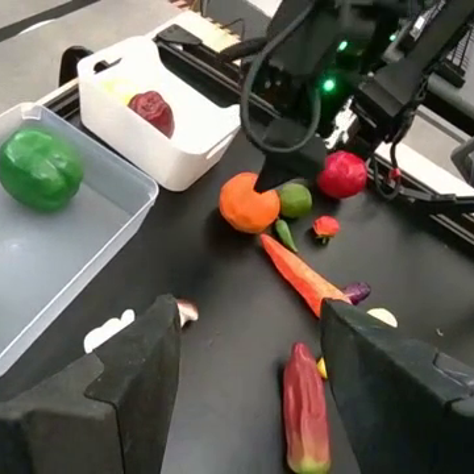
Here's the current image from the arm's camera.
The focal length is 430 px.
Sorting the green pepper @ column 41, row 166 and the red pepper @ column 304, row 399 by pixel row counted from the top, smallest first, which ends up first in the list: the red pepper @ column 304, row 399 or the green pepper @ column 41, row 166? the green pepper
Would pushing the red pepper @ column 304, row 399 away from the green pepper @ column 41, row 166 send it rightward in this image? yes
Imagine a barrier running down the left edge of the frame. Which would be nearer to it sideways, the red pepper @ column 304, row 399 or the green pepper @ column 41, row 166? the green pepper
